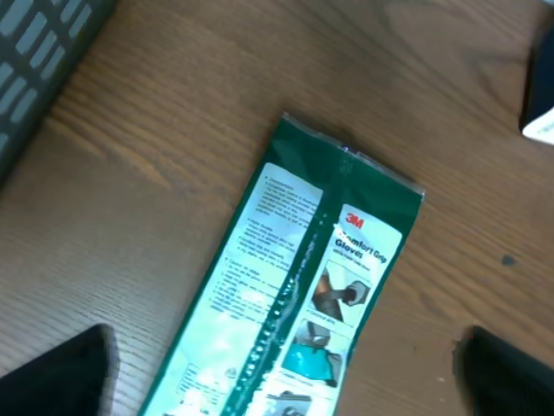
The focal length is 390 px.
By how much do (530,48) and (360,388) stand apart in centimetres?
38.3

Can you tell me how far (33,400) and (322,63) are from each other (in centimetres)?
34.9

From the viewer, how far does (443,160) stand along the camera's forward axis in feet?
1.226

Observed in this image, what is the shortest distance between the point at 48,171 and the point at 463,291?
1.241 ft

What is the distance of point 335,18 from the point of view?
369 millimetres

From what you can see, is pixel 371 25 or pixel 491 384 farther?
pixel 371 25

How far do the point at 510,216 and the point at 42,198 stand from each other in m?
0.423

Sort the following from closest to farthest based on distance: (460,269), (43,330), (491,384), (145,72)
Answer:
(491,384), (43,330), (145,72), (460,269)

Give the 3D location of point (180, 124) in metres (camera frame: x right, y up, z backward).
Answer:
(-0.083, 0.071, -0.336)

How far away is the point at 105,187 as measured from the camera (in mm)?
322

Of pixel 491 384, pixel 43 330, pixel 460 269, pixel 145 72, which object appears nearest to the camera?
pixel 491 384

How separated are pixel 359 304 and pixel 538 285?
0.667ft

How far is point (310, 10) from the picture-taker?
1.201ft

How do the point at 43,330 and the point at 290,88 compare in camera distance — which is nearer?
the point at 43,330

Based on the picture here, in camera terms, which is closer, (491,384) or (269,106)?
(491,384)

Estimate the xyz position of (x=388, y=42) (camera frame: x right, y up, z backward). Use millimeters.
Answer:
(108, 160, -376)

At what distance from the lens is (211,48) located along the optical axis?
13.67 inches

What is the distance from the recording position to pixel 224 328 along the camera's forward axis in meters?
0.284

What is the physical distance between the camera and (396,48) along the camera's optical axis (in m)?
0.377

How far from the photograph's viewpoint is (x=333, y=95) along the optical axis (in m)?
0.361

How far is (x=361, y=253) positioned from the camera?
0.308 metres

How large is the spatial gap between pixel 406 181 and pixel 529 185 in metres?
0.153

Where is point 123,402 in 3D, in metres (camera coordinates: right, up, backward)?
(-0.122, -0.154, -0.310)
